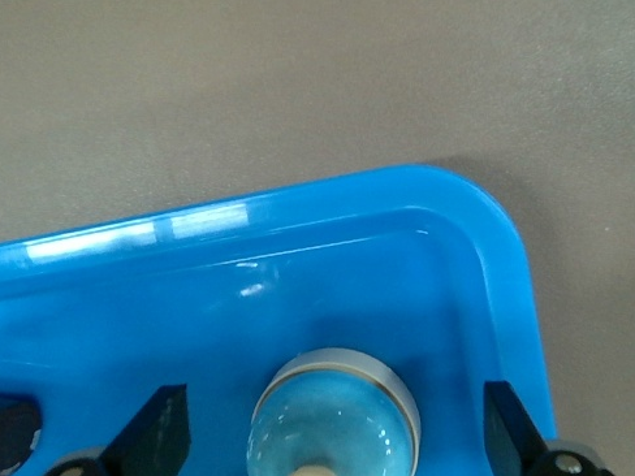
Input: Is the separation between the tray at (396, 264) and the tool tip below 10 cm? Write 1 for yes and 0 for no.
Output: 1
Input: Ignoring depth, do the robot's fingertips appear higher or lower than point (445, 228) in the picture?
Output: lower
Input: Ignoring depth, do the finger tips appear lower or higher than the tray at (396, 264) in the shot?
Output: lower
